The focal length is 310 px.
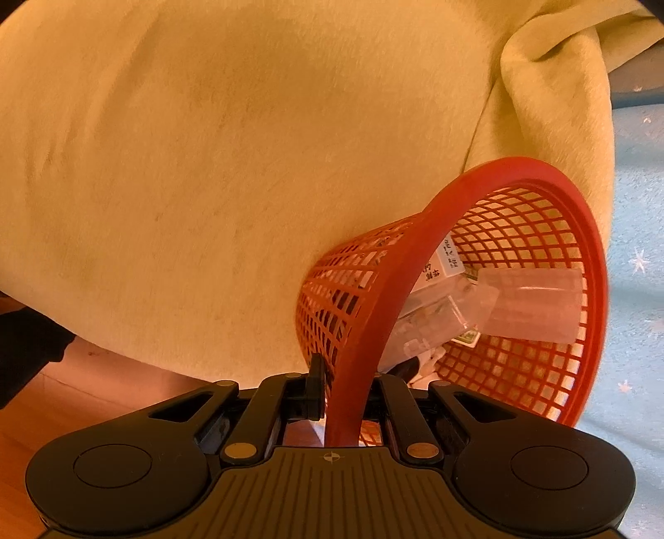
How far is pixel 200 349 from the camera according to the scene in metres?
0.228

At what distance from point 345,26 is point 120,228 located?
248 mm

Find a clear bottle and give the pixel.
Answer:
(423, 328)

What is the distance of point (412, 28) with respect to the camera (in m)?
0.214

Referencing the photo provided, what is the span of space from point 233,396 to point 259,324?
0.512 ft

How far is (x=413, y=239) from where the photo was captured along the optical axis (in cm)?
9.0

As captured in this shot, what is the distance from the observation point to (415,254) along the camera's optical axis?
90 mm

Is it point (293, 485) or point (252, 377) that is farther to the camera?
point (252, 377)

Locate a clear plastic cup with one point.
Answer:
(535, 305)

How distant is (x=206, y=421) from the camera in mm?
63

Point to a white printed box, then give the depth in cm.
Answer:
[446,259], 17.4 cm

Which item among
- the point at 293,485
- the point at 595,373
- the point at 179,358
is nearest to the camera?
the point at 293,485

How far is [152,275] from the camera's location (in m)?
0.208

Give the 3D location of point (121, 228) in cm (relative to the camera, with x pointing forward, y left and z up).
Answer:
(19.5, 16.7, 4.6)

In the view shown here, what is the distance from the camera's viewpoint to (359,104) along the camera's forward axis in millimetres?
215

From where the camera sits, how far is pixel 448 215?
9.3cm

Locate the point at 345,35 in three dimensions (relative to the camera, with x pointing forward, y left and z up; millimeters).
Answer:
(195, -7, 212)

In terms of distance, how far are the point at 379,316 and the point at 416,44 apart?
11.11 inches

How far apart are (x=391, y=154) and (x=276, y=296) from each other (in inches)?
5.79

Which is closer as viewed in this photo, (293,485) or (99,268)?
(293,485)
